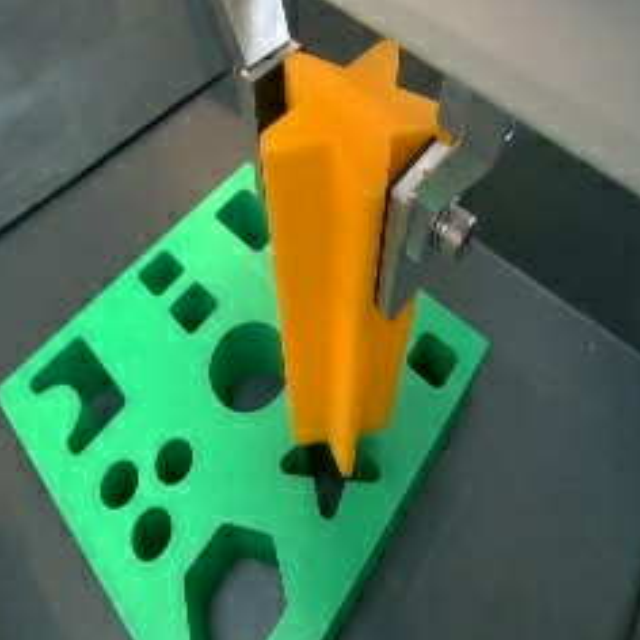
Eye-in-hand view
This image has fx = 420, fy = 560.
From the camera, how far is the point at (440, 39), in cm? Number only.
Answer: 7.8
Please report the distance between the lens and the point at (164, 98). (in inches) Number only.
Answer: 19.3
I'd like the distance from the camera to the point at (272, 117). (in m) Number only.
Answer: 0.145
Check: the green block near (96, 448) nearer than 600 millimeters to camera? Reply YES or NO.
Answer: YES
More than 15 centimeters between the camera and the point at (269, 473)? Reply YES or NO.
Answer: YES
